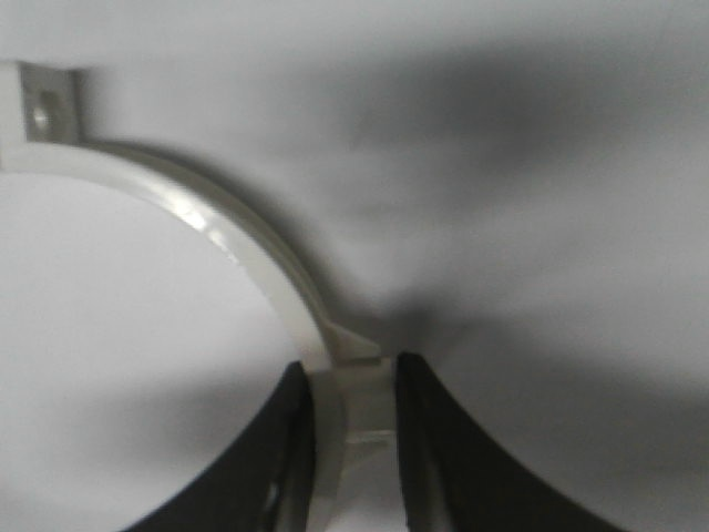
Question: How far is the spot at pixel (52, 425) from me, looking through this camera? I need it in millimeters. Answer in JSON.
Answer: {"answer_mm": 138}

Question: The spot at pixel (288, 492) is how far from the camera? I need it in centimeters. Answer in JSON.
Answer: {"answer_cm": 7.4}

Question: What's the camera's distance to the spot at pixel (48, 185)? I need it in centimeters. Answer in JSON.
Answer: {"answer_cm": 12.8}

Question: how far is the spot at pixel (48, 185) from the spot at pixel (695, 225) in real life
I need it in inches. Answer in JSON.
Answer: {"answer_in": 5.9}

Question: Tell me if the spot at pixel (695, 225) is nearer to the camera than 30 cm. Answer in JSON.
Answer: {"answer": true}

